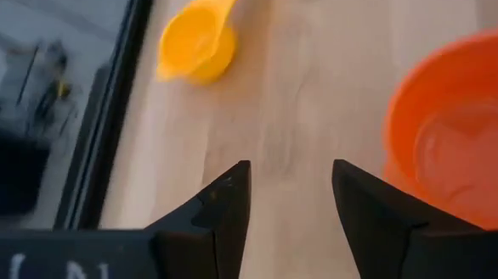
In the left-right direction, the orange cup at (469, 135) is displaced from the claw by 9.6 centimetres to the right.
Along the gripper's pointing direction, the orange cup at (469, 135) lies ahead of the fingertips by 3.8 centimetres.
